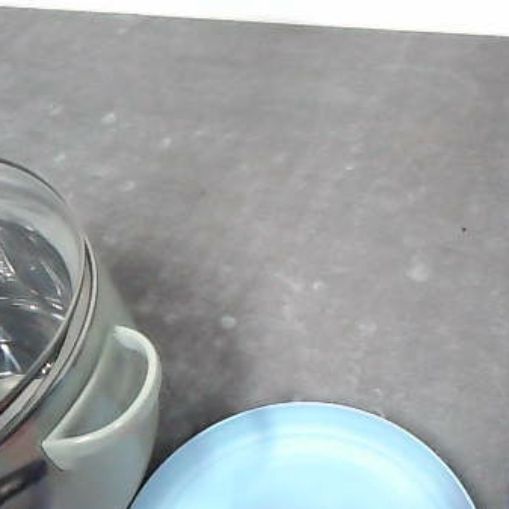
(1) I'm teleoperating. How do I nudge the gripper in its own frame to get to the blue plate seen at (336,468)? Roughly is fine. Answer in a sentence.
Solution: The gripper should go 3cm to the right, 14cm down and 23cm forward.
